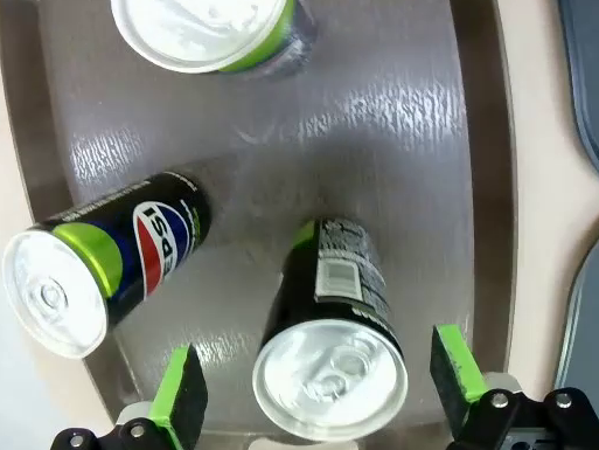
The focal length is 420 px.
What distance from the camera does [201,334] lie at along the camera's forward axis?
0.275 metres

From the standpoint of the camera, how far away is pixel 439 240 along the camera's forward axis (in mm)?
237

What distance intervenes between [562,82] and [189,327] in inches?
11.08

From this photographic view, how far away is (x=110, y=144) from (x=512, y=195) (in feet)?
0.762

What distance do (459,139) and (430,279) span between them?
0.085m

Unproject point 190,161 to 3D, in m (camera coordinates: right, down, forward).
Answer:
(-0.063, -0.037, 0.237)

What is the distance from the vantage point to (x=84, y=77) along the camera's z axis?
0.743ft

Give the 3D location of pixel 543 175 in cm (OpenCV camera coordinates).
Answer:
(14.3, -2.9, 21.9)

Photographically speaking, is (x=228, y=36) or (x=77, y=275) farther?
(x=77, y=275)

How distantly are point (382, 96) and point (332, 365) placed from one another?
14.7cm

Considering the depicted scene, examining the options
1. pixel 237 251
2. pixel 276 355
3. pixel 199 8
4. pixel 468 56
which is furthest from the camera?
pixel 237 251

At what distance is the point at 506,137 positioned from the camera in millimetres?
197

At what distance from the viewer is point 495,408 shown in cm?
8.9

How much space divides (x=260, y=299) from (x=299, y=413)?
13.3cm

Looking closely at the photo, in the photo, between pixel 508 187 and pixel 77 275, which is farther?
pixel 508 187

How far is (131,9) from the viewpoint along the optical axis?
10.3 centimetres

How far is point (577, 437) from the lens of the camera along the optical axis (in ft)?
0.242

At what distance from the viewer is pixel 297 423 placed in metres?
0.132

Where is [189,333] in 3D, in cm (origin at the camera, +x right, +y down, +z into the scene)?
(-7.5, 7.4, 27.6)

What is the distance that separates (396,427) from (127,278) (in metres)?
0.232

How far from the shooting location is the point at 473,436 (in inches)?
3.18

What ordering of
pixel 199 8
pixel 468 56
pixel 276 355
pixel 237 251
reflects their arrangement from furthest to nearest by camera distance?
1. pixel 237 251
2. pixel 468 56
3. pixel 276 355
4. pixel 199 8

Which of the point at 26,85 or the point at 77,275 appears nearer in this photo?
the point at 77,275
